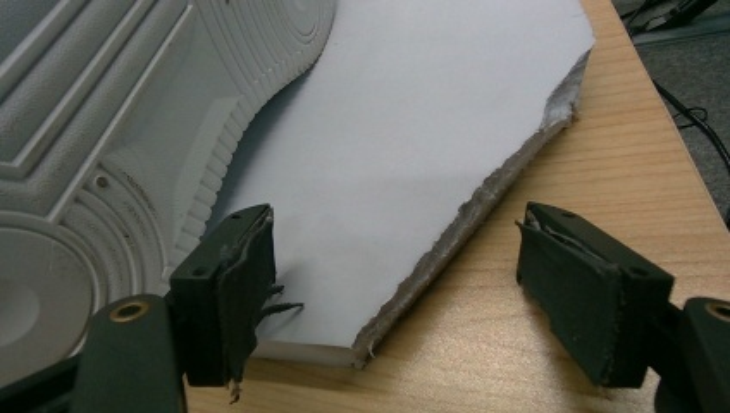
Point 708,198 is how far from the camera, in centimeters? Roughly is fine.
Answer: 10 centimeters.
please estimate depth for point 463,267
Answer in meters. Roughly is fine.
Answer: Approximately 0.12 meters.
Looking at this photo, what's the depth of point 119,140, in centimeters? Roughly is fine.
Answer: Point 119,140 sits about 9 centimeters away.
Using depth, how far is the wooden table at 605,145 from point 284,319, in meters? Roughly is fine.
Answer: It's about 0.12 meters.
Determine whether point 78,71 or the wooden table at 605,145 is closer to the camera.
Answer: Point 78,71.
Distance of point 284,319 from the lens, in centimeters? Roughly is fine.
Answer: Point 284,319 sits about 10 centimeters away.
